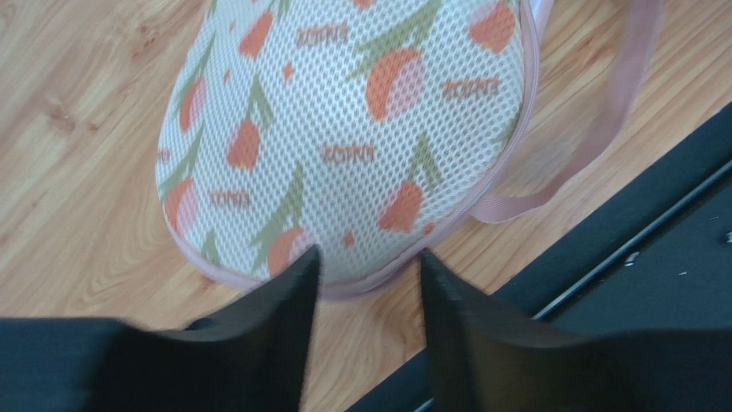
Operator: Given that the bag @ <349, 112> won't move, must the pink loop strap @ <496, 209> go left or right to reach it?
Robot: left
Operator: Image-space vertical direction needed to move the bag @ <349, 112> onto the pink loop strap @ <496, 209>: up or down?
Robot: down
Operator: Along the gripper's pointing axis, does a displacement of 2cm bring the fingertips beyond the plane level with the bag @ <349, 112>? Answer yes or no.
Robot: no
